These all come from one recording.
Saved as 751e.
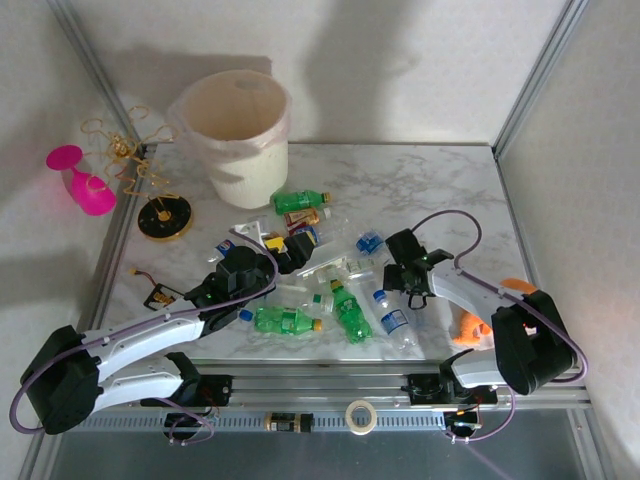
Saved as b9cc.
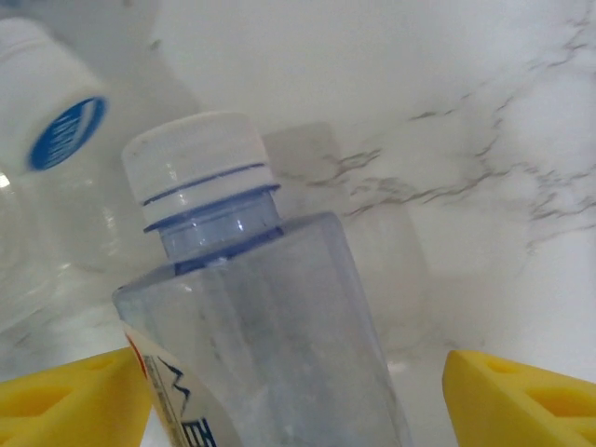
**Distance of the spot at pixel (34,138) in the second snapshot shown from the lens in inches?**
about 3.1 in

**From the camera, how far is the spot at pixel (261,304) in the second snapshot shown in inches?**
about 2.8 in

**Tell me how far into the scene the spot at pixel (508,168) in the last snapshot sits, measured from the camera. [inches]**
about 4.7 in

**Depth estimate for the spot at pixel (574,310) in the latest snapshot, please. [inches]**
about 4.9 in

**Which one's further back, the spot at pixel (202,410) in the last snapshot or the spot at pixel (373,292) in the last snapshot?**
the spot at pixel (373,292) in the last snapshot

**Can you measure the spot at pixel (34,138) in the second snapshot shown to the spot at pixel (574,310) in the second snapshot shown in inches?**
about 6.5 in

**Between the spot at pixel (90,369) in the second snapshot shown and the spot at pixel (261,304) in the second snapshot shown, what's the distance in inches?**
about 1.6 in

